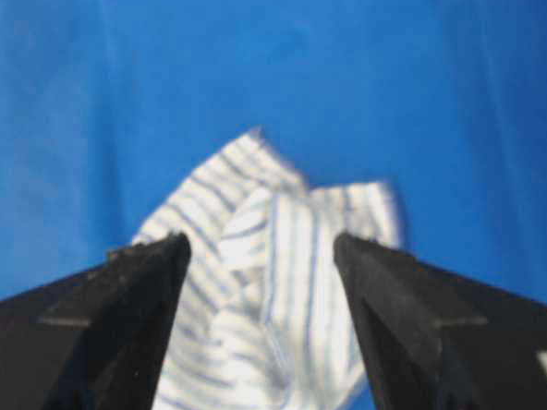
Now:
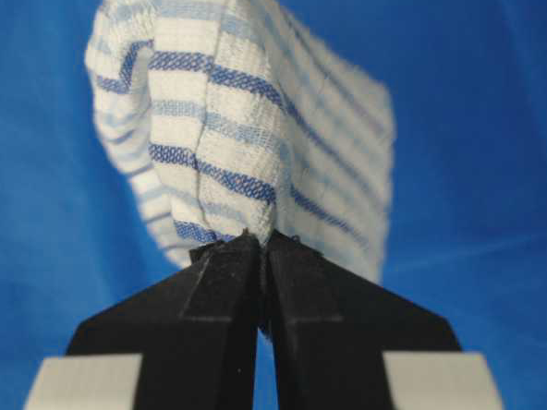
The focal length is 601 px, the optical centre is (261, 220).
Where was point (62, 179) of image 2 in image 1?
[69, 230]
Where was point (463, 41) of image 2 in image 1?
[465, 150]
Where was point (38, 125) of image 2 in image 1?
[55, 176]
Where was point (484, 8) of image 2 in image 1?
[488, 123]
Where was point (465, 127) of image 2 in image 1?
[458, 232]
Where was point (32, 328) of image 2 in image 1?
hidden
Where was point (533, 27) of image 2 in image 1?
[533, 146]
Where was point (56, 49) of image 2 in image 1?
[84, 108]
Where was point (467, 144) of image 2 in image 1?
[459, 248]
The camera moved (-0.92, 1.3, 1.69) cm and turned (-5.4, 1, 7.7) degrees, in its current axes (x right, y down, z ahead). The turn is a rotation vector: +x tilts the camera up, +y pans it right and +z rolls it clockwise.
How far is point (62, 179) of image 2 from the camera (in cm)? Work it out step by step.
Match in image 1: (69, 230)
Lens distortion: small
Corrected for the turn = (69, 230) rotated by (5.4, -1, -7.7) degrees = (57, 200)
Shift in y = 200 - 179 = 21 px
Pixels from centre = 200 - 220 = -20 px
Depth = (focal length * move down - pixels from centre * move ahead) / shift = (601 * 1.3 - (-20) * 1.69) / 21 = (781.3 - (-33.8)) / 21 = 815.1 / 21 = 38.8 cm
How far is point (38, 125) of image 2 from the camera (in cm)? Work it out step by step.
Match in image 1: (55, 176)
Lens distortion: small
Corrected for the turn = (55, 176) rotated by (5.4, -1, -7.7) degrees = (33, 148)
Shift in y = 148 - 125 = 23 px
Pixels from centre = 148 - 220 = -72 px
Depth = (focal length * move down - pixels from centre * move ahead) / shift = (601 * 1.3 - (-72) * 1.69) / 23 = (781.3 - (-121.68)) / 23 = 902.98 / 23 = 39.3 cm
